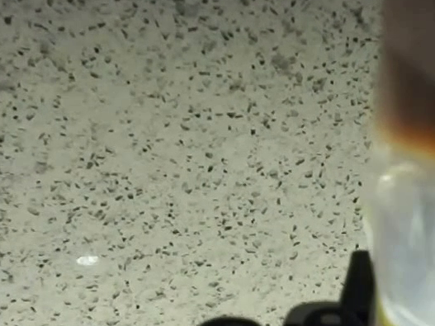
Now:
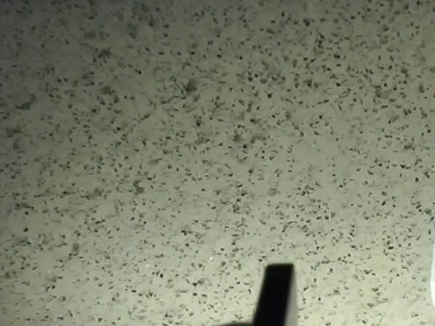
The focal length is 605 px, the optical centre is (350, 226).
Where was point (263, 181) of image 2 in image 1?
[22, 155]
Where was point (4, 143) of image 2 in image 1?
out of view
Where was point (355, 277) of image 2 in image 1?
[182, 273]
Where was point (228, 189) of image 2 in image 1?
out of view
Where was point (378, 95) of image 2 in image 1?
[178, 13]
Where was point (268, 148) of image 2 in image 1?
[20, 105]
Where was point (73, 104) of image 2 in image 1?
out of view
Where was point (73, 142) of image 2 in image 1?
out of view
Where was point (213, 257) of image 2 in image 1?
out of view
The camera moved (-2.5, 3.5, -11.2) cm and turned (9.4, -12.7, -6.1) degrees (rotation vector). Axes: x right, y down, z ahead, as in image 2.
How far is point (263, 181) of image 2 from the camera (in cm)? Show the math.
Match in image 1: (22, 155)
Lens distortion: small
With the camera's turn undone = (22, 155) rotated by (-9.4, 12.7, 6.1) degrees = (185, 232)
Disparity in x = 185 - 263 = -78 px
Pixels from centre = 185 - 350 = -165 px
Depth = (focal length · move right - pixels from centre · move ahead) / disparity = (605 · (-2.5) - (-165) · (-11.2)) / (-78) = (-1512.5 - 1848) / (-78) = -3360.5 / (-78) = 43.1 cm
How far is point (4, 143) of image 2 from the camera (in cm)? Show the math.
Match in image 1: out of view, so can't triangulate
Depth ≈ 44.8 cm
